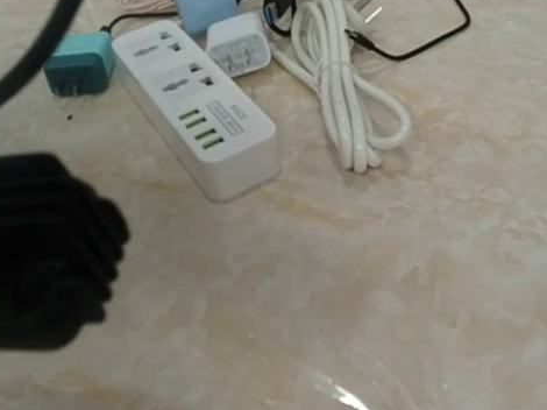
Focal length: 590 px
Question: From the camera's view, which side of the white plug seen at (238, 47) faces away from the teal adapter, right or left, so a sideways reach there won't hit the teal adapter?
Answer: Right

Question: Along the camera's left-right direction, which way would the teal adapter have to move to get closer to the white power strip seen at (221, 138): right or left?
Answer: Right

